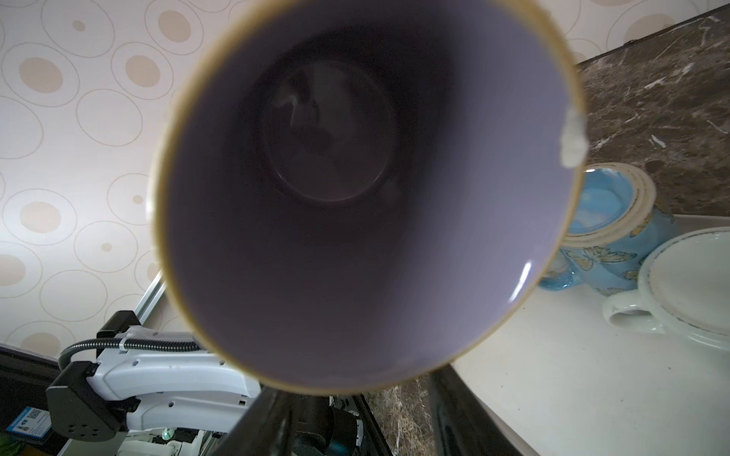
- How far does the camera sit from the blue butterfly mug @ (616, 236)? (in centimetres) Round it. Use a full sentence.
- Looking through the camera, the blue butterfly mug @ (616, 236) is about 20 centimetres away.
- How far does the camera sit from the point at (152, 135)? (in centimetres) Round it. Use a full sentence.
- Looking through the camera, the point at (152, 135) is about 55 centimetres away.
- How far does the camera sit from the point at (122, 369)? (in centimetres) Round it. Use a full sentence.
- Looking through the camera, the point at (122, 369) is about 26 centimetres away.
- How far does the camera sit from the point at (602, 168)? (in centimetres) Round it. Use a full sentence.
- Looking through the camera, the point at (602, 168) is about 23 centimetres away.
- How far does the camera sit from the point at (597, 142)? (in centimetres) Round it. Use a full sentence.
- Looking through the camera, the point at (597, 142) is about 37 centimetres away.
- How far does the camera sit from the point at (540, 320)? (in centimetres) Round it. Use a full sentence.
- Looking through the camera, the point at (540, 320) is about 31 centimetres away.
